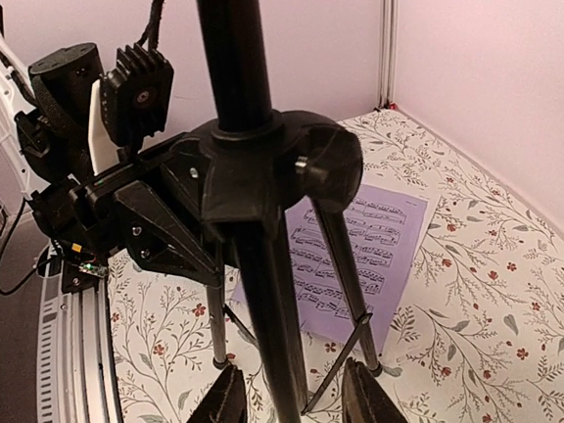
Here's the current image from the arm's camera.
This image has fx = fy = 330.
1. Distance of pixel (349, 115) from the lens? Give it in m. A rough figure will do.
0.86
2. Which is closest to the camera between pixel (371, 12) and pixel (155, 43)?
pixel (155, 43)
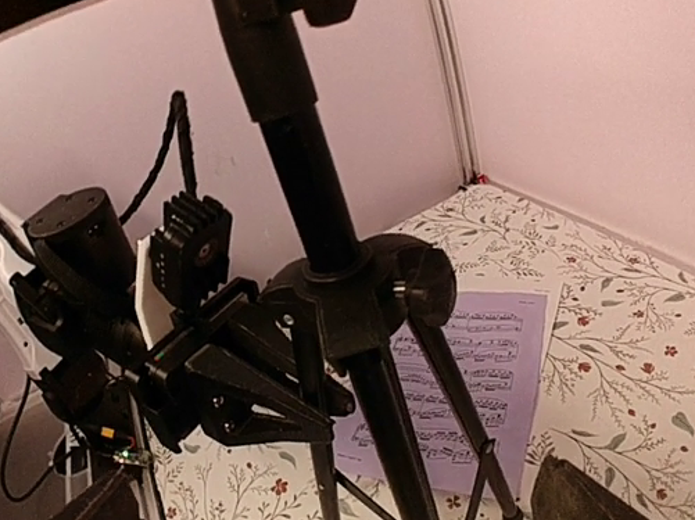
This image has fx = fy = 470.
3. Distance of pixel (125, 357) from the lens? Give it in m. A rough figure will do.
0.27
4. Which is closest to the camera between pixel (119, 132) and pixel (444, 49)?
pixel (119, 132)
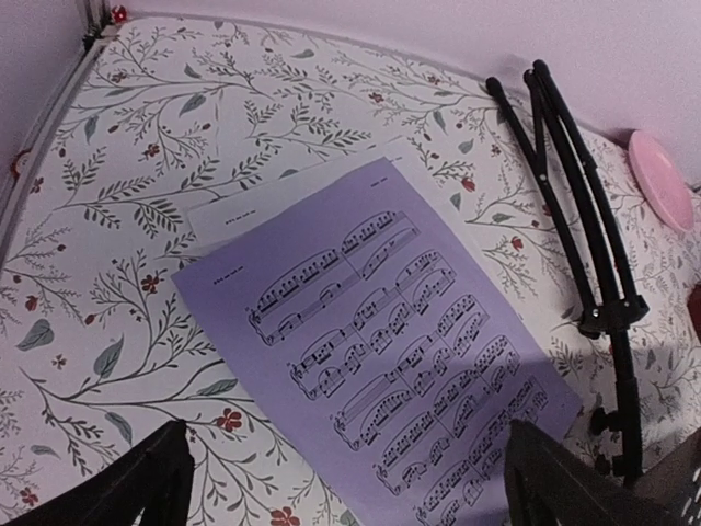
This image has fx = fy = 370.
5. Distance of pixel (346, 140) from the lens? Give it in m. A rough figure will do.
0.33
6. Which is closest to the camera between pixel (530, 84) and pixel (297, 491)?
pixel (297, 491)
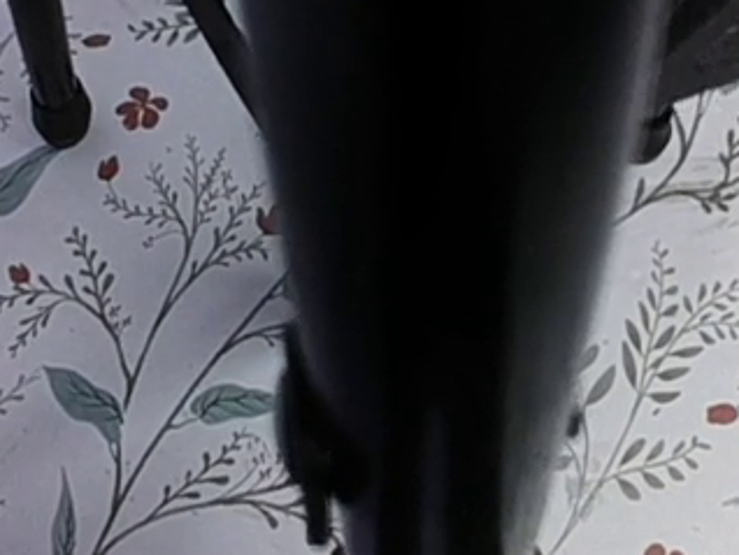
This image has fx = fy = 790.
7. Distance of pixel (149, 19) from the lens? Give it in m. A rough figure will do.
0.26
8. Which is closest to the camera between pixel (623, 384) and pixel (221, 84)?
pixel (623, 384)
